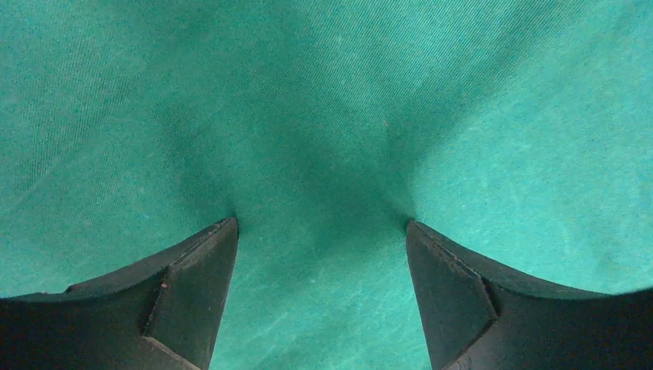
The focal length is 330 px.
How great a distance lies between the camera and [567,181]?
14.5 centimetres

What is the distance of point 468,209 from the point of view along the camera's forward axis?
0.150 m

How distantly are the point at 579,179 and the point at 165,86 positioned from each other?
174mm

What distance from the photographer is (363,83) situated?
0.120 m

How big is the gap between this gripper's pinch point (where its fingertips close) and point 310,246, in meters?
0.014

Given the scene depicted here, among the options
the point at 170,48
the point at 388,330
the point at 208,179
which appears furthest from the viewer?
the point at 388,330

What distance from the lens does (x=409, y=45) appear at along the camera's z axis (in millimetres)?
114

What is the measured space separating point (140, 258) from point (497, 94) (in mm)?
172

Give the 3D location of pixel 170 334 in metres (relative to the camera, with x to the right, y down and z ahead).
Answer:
(-0.040, 0.038, 0.086)

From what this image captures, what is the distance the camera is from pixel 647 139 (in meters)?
0.135

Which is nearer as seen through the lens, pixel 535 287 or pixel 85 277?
pixel 535 287

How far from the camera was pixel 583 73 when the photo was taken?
0.121 meters

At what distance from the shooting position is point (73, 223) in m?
0.147

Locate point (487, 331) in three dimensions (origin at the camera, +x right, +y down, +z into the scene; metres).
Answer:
(0.037, 0.033, 0.075)

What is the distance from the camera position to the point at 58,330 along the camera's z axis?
51 mm

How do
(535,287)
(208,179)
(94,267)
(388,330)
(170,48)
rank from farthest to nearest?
(388,330) > (94,267) > (208,179) > (170,48) > (535,287)

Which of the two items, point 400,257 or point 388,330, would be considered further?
point 388,330

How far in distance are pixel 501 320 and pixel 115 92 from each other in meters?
0.137

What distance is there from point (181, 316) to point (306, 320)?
0.105 m

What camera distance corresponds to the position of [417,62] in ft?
0.383

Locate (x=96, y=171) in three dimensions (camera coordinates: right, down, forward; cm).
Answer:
(-9.3, -0.6, 13.4)

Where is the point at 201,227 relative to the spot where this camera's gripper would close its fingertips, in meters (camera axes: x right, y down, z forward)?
(-0.054, 0.000, 0.001)

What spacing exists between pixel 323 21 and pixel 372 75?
25 millimetres

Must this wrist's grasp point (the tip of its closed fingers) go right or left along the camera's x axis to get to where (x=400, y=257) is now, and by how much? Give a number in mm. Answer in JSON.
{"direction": "right", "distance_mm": 39}

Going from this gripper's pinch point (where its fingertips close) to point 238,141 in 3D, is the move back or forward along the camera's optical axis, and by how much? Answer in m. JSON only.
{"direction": "back", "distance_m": 0.020}

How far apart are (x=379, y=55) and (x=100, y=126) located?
106mm

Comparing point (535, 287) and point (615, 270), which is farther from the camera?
point (615, 270)
